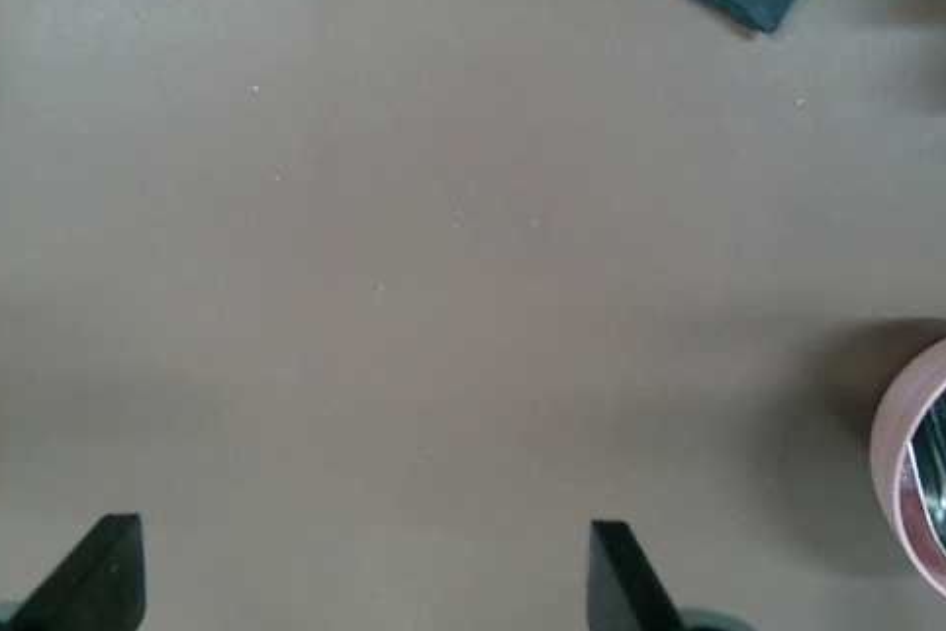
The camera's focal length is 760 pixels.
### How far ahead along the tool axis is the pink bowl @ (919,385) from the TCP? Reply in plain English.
The gripper's remaining advance to be level with the pink bowl is 29.9 centimetres.

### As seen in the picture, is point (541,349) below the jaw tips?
No.

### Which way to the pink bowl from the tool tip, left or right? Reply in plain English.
To center on the pink bowl, the arm must translate right.

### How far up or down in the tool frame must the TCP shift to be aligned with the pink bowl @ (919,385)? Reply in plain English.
The up/down offset of the pink bowl @ (919,385) from the tool axis, in the gripper's own frame, is 5.3 centimetres down.

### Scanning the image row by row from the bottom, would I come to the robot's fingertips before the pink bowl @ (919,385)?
Yes.

